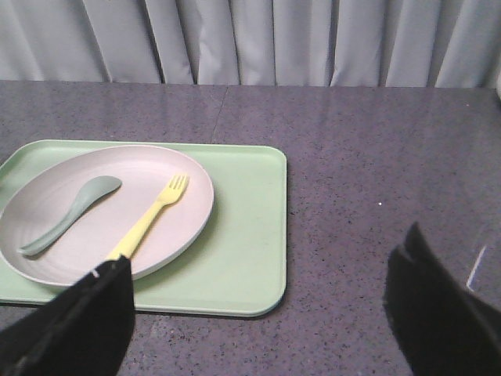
Since the plate @ (145, 168) won't move, the tray @ (230, 273) must go to the left in the image to meet it.
camera-frame move from the pale yellow fork @ (174, 188) to the tray @ (230, 273): 72 mm right, 82 mm down and 89 mm back
Sliding the tray @ (230, 273) over to the plate @ (145, 168) would move it in the image in this vertical direction: up.
